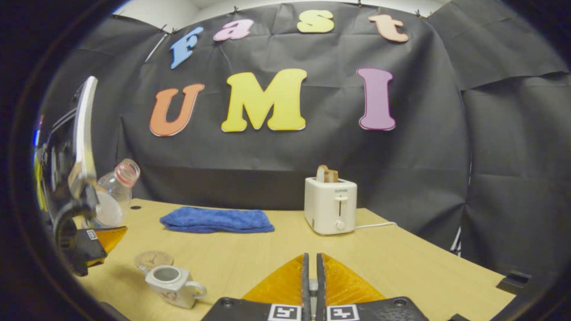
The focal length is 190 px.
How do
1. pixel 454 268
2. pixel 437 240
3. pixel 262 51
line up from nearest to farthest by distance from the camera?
pixel 454 268
pixel 437 240
pixel 262 51

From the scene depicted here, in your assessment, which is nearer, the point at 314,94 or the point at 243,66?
the point at 314,94

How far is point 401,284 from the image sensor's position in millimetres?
211

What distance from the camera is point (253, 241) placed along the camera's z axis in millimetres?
447

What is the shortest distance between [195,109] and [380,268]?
3.151 feet

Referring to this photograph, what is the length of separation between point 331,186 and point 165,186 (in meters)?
0.765

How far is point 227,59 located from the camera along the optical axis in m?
0.825

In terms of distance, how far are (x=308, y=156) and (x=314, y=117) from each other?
18.1cm

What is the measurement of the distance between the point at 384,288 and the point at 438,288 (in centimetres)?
10.1

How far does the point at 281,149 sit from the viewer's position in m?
0.743

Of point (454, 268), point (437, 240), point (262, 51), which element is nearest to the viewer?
point (454, 268)

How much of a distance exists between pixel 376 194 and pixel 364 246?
353 millimetres

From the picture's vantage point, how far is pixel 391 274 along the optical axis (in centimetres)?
25.1

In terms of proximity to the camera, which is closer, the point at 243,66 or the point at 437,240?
the point at 437,240

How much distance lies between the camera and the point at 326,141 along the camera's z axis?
0.715 meters

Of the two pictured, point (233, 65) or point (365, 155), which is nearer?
point (365, 155)

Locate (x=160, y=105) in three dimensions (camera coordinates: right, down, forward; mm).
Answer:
(-697, -344, 831)

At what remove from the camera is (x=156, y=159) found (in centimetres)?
78.2

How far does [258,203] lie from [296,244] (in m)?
0.347

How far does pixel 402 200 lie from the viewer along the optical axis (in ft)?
2.100

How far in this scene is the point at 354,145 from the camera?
0.697 m

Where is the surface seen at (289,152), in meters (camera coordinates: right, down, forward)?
(0.016, -0.035, 0.737)

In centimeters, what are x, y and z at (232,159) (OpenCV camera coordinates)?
(-22.1, -0.6, 76.1)
